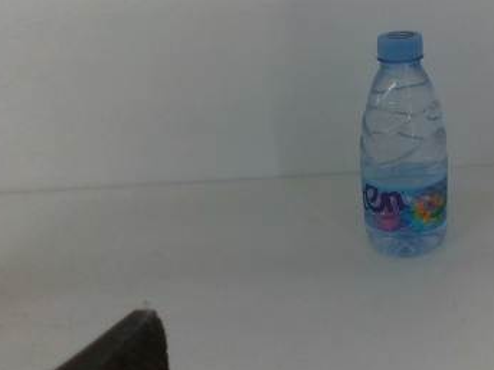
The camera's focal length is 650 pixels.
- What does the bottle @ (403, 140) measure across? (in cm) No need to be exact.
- 6 centimetres
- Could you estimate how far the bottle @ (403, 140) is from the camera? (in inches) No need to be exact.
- 18 inches
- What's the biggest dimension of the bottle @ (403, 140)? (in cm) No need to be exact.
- 17 centimetres
